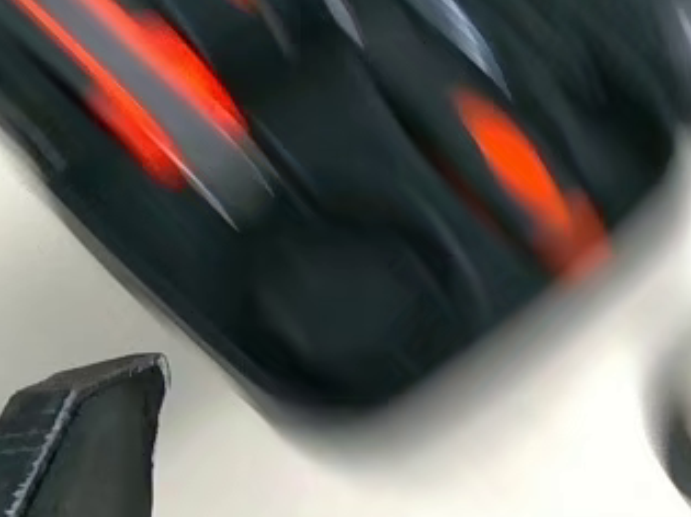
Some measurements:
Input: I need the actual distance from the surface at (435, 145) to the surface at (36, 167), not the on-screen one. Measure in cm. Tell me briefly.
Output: Close to 10.1 cm.
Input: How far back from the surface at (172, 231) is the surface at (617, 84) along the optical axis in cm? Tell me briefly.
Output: Roughly 4.0 cm.
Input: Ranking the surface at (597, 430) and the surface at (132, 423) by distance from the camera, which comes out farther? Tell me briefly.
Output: Looks like the surface at (597, 430).
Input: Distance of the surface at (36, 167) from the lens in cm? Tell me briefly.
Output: Somewhere near 21.8 cm.
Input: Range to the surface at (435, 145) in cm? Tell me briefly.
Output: Approximately 23.4 cm.
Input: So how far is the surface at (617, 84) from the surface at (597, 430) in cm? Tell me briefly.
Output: I'd say 10.0 cm.
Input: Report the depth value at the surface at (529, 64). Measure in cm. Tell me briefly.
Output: Close to 24.8 cm.
